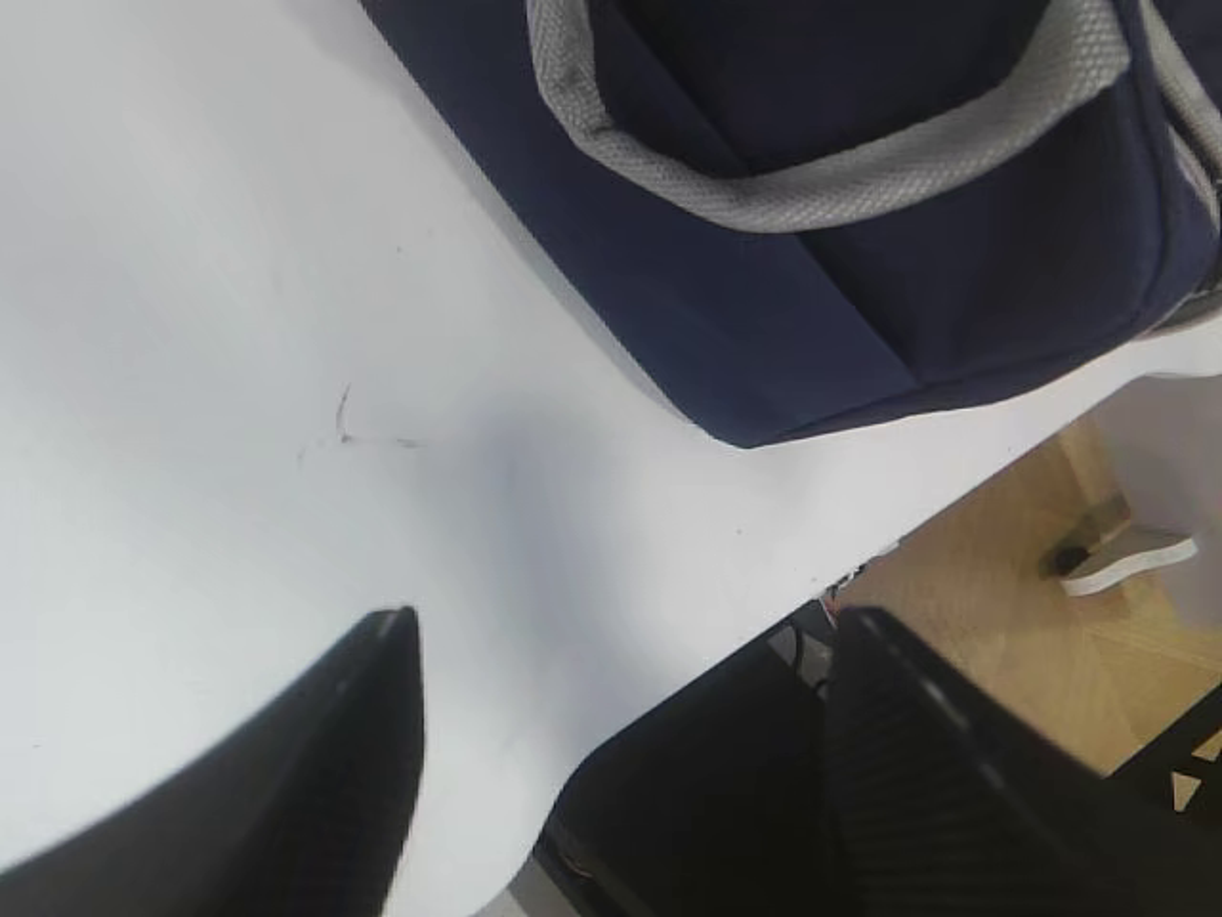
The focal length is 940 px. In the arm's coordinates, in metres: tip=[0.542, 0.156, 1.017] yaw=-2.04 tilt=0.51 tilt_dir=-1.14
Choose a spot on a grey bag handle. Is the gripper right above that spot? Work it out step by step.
Grey bag handle: pixel (1075, 56)
Spot straight below the gripper: (408, 531)
Error right in the image ≈ 0.083 m
Error up in the image ≈ 0.096 m
Image right, in the arm's axes = (cos(yaw), sin(yaw)) = (cos(-2.04), sin(-2.04)) = (-0.452, -0.892)
Image up, in the arm's axes = (-sin(yaw), cos(yaw)) = (0.892, -0.452)
Move = error right × image right + error up × image up = 0.083 × (-0.452, -0.892) + 0.096 × (0.892, -0.452) = (0.048, -0.117) m
New position = tip + move = (0.542, 0.156) + (0.048, -0.117) = (0.590, 0.039) m
Length of the move = √(0.048² + (-0.117)²) = 0.126 m
Lined up (within 0.02 m)? 0.126 ≥ 0.02, so no
